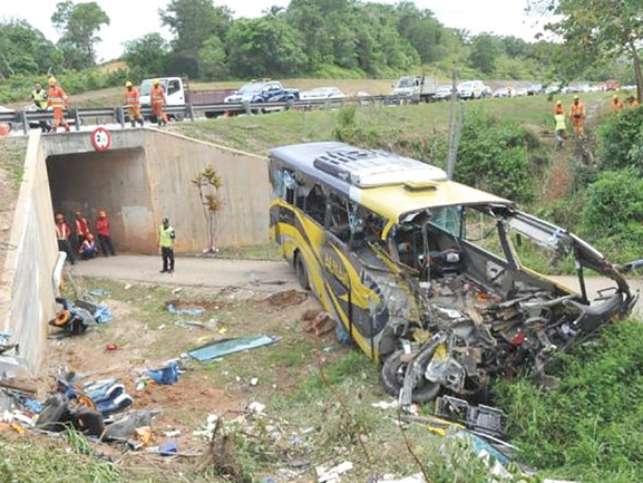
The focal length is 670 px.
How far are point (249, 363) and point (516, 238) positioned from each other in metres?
4.53

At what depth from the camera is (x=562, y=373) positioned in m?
8.10

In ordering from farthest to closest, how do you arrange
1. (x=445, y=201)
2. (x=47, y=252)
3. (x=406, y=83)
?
1. (x=406, y=83)
2. (x=47, y=252)
3. (x=445, y=201)

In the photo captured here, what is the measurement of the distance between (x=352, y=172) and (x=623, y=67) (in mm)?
22000

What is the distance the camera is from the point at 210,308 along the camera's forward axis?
1398cm

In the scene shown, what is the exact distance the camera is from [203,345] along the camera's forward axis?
11.6 meters

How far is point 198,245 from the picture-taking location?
69.3 feet

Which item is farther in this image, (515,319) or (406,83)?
(406,83)

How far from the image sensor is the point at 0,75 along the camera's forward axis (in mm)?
48932

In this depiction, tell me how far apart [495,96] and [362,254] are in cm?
3250

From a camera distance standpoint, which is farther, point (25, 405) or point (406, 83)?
point (406, 83)

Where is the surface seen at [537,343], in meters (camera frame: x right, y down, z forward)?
(2.60, 1.22, 8.05)

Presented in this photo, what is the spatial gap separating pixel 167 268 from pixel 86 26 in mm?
54406

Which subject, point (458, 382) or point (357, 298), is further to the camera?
point (357, 298)

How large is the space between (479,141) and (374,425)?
55.6ft

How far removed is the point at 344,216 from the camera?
10.7 metres

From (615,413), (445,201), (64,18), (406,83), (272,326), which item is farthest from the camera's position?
(64,18)

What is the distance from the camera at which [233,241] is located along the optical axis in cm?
2133

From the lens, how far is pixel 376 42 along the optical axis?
68.0m

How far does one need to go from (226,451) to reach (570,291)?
16.4 feet

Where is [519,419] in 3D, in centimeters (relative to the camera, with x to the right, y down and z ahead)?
(221, 199, 747)

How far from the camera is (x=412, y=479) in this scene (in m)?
5.76

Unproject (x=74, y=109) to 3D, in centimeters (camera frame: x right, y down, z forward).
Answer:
(-722, -384, 1977)
